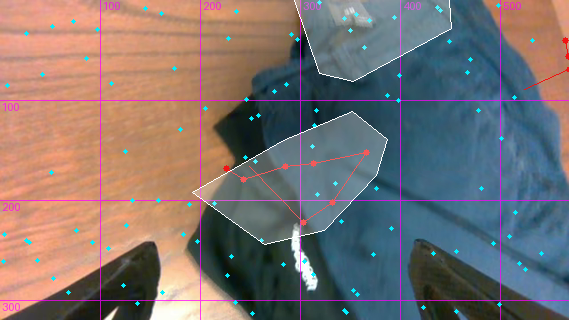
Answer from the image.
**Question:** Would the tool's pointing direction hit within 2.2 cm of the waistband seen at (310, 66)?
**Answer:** Nope

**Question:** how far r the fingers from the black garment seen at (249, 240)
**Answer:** Approx. 12.8 cm

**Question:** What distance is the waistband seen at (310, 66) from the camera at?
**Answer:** Approx. 21.2 cm

